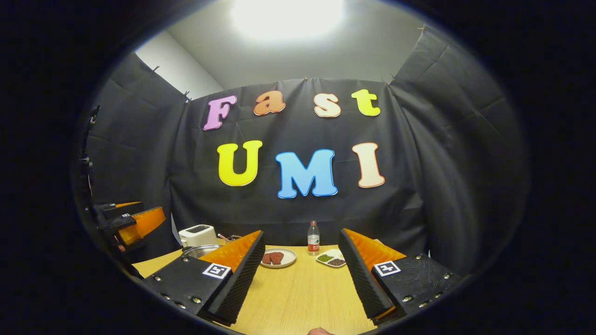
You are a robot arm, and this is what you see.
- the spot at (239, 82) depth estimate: 220.9 cm
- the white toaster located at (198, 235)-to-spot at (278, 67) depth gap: 138.1 cm
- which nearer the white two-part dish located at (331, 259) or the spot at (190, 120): The white two-part dish located at (331, 259)
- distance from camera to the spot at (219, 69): 177.6 cm
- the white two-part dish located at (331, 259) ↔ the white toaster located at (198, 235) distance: 66.6 cm
